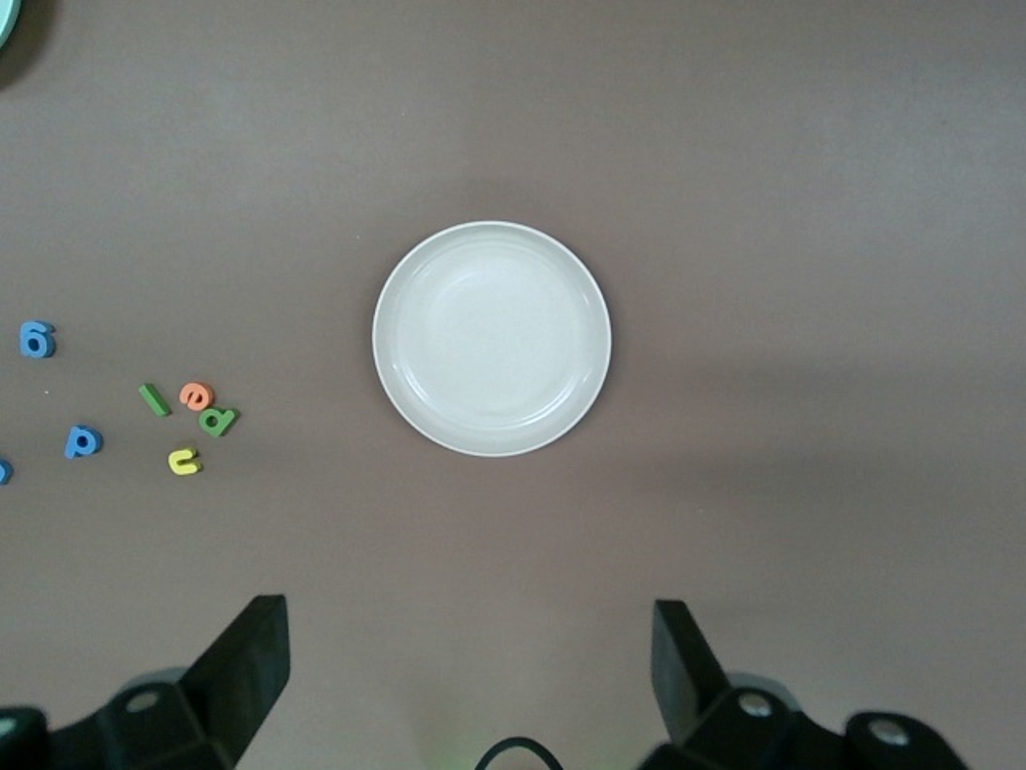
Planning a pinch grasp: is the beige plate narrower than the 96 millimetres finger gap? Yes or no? no
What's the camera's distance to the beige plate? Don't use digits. five hundred thirty-eight millimetres
